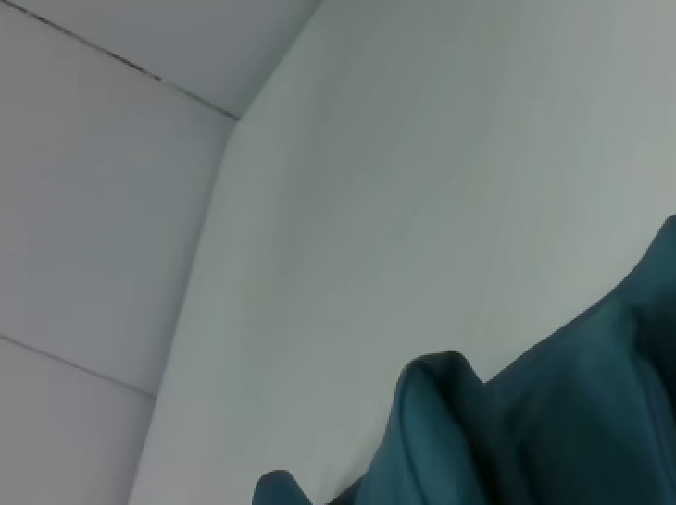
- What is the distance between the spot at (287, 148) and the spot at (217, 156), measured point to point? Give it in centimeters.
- Approximately 29.2 centimeters
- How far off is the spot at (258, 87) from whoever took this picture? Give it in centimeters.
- Approximately 130.8 centimeters
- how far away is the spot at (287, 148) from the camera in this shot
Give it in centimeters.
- Approximately 104.1 centimeters
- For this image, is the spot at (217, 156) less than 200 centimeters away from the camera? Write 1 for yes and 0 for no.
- 1
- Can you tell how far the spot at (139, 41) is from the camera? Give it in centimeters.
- Approximately 127.7 centimeters
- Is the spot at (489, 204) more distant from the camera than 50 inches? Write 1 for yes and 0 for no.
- 0
